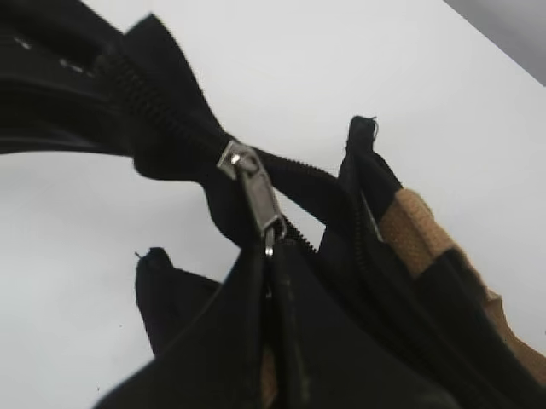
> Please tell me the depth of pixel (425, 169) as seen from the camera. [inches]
14 inches.
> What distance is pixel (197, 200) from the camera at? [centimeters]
About 34 centimeters.
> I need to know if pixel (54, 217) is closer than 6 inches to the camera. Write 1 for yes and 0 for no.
0
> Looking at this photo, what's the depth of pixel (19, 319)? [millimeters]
Looks like 315 millimeters.
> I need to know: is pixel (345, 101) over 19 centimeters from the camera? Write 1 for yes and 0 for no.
1
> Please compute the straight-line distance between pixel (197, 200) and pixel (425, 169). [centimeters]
The distance is about 19 centimeters.
